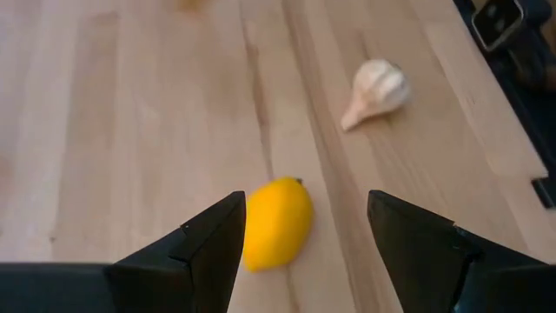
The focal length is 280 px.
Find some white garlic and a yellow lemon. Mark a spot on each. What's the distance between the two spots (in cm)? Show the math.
White garlic: pixel (380, 85), depth ≈ 22.5 cm
Yellow lemon: pixel (279, 222), depth ≈ 18.3 cm
Gap across the image ≈ 12.9 cm
Depth gap = 22.5 − 18.3 = 4.2 cm
Straight-line distance = √(gap across the image² + depth gap²) = √(12.9² + 4.2²) = 13.6 cm
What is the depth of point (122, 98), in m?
0.281
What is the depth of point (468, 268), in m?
0.057
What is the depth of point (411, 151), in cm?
24.7
